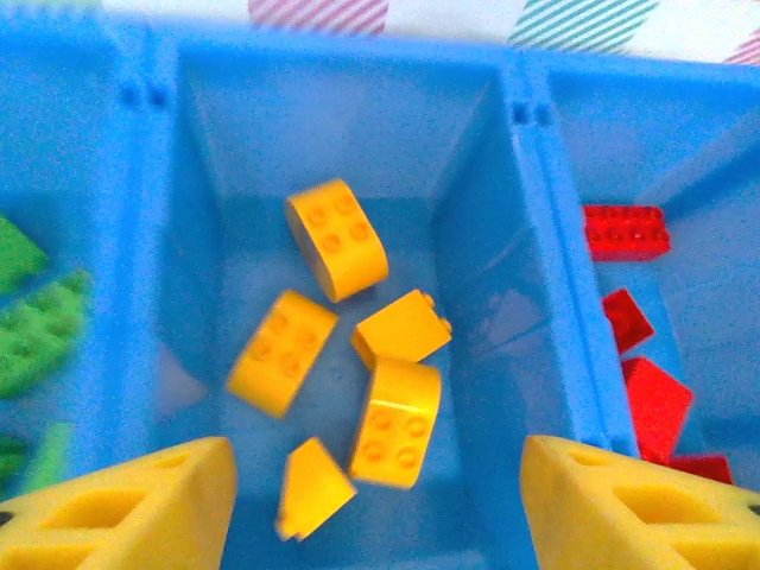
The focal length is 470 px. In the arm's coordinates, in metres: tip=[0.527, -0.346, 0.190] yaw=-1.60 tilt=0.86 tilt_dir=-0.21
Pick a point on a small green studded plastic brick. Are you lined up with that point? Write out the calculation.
Small green studded plastic brick: at (40, 327)
Where the gripper would land if lowered straight down: (318, 471)
Error right in the image ≈ -0.132 m
Error up in the image ≈ 0.063 m
Image right, in the arm's axes = (cos(yaw), sin(yaw)) = (cos(-1.60), sin(-1.60)) = (-0.029, -1.000)
Image up, in the arm's axes = (-sin(yaw), cos(yaw)) = (1.000, -0.029)
Move = error right * image right + error up * image up = -0.132 * (-0.029, -1.000) + 0.063 * (1.000, -0.029) = (0.067, 0.130) m
New position = tip + move = (0.527, -0.346) + (0.067, 0.130) = (0.594, -0.216) m
Length of the move = sqrt(0.067^2 + 0.130^2) = 0.146 m
Lined up (within 0.02 m)? 0.146 >= 0.02, so no
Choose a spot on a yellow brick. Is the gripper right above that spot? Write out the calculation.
Yellow brick: at (336, 238)
Where the gripper would land if lowered straight down: (318, 471)
Error right in the image ≈ 0.004 m
Error up in the image ≈ 0.109 m
Image right, in the arm's axes = (cos(yaw), sin(yaw)) = (cos(-1.60), sin(-1.60)) = (-0.029, -1.000)
Image up, in the arm's axes = (-sin(yaw), cos(yaw)) = (1.000, -0.029)
Move = error right * image right + error up * image up = 0.004 * (-0.029, -1.000) + 0.109 * (1.000, -0.029) = (0.109, -0.007) m
New position = tip + move = (0.527, -0.346) + (0.109, -0.007) = (0.636, -0.353) m
Length of the move = sqrt(0.109^2 + (-0.007)^2) = 0.109 m
Lined up (within 0.02 m)? 0.109 >= 0.02, so no
